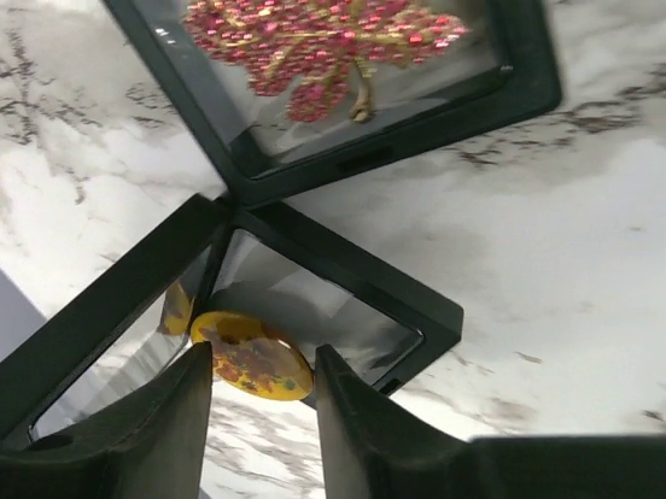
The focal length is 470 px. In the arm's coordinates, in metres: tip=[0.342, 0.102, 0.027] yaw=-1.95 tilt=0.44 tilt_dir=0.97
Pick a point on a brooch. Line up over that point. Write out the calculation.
Brooch: at (284, 41)
Going straight down, the gripper lands at: (263, 354)
Gap right in the picture ≈ 0.009 m
Gap up in the picture ≈ 0.092 m
Picture right, in the arm's axes = (cos(yaw), sin(yaw)) = (cos(-1.95), sin(-1.95)) = (-0.370, -0.929)
Picture up, in the arm's axes = (-sin(yaw), cos(yaw)) = (0.929, -0.370)
Move = gap right · picture right + gap up · picture up = 0.009 · (-0.370, -0.929) + 0.092 · (0.929, -0.370) = (0.082, -0.042) m
New position = tip + move = (0.342, 0.102) + (0.082, -0.042) = (0.424, 0.060) m
Length of the move = √(0.082² + (-0.042)²) = 0.092 m
Already lined up (within 0.02 m)? 0.092 ≥ 0.02, so no
